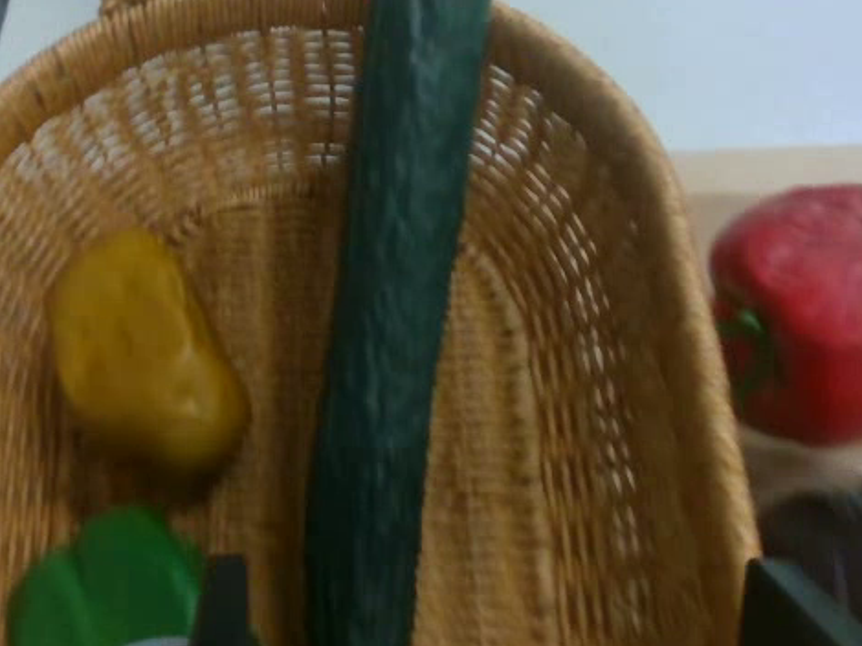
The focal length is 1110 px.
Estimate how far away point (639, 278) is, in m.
0.350
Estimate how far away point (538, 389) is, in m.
0.389
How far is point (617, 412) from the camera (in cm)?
35.8
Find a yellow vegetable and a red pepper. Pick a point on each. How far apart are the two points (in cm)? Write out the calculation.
Yellow vegetable: at (147, 375), depth ≈ 37.2 cm
Red pepper: at (804, 261), depth ≈ 34.8 cm
Gap across the image ≈ 21.1 cm
Depth gap = 37.2 - 34.8 = 2.4 cm
Total distance = √(gap across the image² + depth gap²) = √(21.1² + 2.4²) = 21.2 cm
